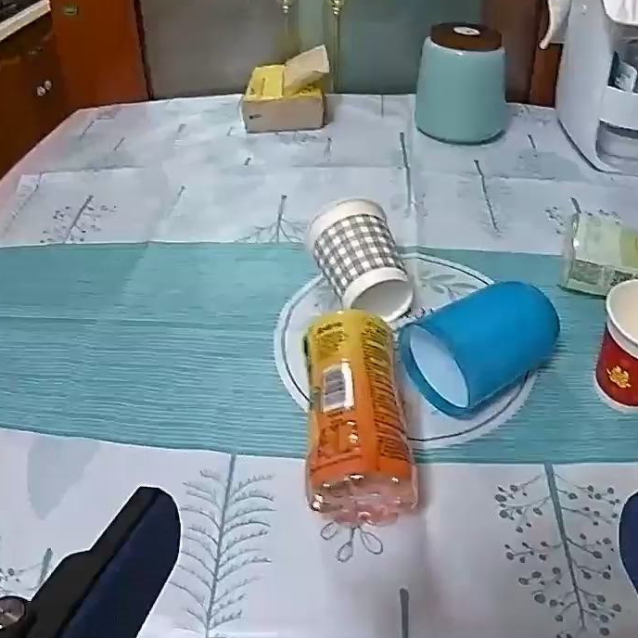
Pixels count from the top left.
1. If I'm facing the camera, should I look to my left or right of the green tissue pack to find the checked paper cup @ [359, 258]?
right
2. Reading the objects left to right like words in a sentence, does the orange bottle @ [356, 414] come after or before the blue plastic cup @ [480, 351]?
before
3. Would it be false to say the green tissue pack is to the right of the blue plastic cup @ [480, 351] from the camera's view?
no
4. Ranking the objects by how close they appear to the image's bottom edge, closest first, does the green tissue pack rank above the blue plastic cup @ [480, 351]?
no
